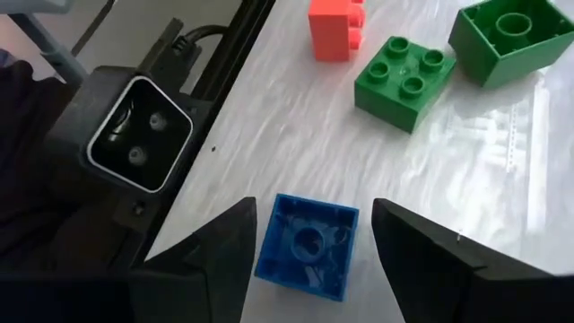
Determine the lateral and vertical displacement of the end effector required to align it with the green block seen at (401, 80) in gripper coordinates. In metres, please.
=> The gripper should go 0.039 metres to the right and 0.044 metres up.
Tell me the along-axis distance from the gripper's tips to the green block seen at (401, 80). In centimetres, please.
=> Around 3.6 centimetres forward.
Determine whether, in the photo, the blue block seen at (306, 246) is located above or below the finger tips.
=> The blue block seen at (306, 246) appears below the finger tips in the photo.
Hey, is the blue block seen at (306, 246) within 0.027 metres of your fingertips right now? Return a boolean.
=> True
